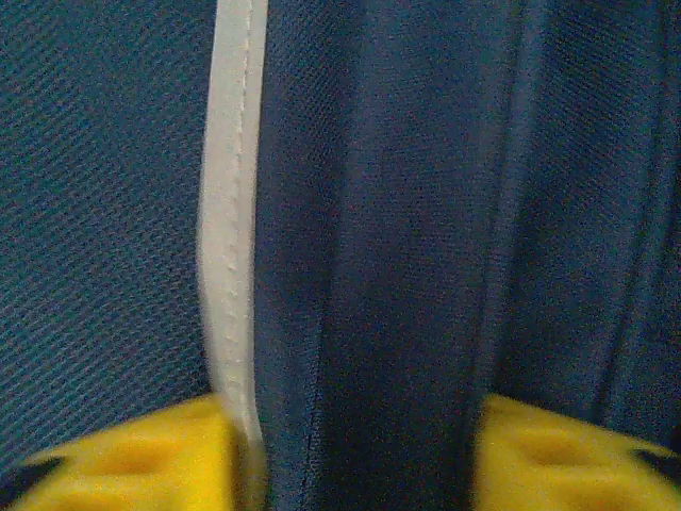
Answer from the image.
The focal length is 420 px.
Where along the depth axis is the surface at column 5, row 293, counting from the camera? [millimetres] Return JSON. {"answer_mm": 81}
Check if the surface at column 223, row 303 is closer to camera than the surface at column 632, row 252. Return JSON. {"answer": true}
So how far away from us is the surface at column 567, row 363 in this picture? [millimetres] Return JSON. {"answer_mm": 99}
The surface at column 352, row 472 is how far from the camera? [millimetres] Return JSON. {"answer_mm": 83}
